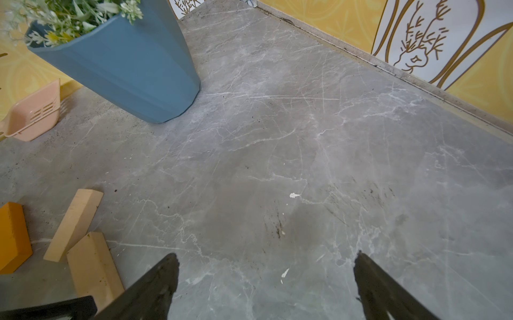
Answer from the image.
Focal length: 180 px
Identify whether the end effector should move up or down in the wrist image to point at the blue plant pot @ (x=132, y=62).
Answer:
up
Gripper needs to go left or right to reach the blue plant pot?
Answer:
left
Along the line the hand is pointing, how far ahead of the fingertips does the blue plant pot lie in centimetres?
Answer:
about 13.7 centimetres
